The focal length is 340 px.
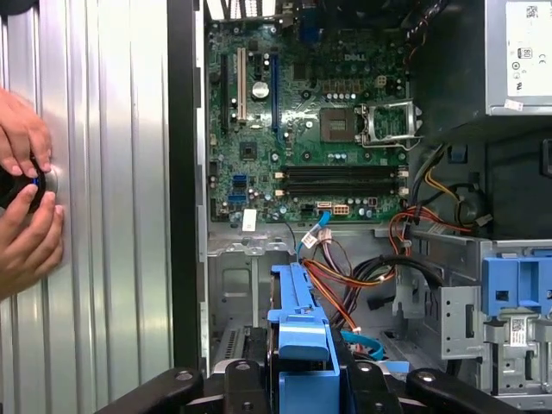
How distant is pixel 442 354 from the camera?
28.0 centimetres

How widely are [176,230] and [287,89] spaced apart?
0.244m

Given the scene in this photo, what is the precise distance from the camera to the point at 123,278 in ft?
1.425

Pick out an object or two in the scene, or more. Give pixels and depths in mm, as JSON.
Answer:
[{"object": "blue rail", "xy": [303, 332], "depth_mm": 124}]

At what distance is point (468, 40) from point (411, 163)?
0.520 feet

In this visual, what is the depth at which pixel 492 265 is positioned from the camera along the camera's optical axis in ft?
0.887

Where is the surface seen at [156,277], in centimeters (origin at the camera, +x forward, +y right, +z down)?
(43.5, -15.3, 8.4)

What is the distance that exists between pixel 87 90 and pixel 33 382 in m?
0.379

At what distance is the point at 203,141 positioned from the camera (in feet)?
0.876

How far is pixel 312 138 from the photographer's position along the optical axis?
0.418m

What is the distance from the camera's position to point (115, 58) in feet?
1.405

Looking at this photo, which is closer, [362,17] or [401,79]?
[362,17]

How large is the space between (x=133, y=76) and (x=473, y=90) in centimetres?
38.5

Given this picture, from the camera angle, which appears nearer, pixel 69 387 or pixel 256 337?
pixel 256 337

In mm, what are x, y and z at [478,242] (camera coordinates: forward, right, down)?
(283, 169, 26)

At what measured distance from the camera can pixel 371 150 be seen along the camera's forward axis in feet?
1.379

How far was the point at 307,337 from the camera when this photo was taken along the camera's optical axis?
0.121m
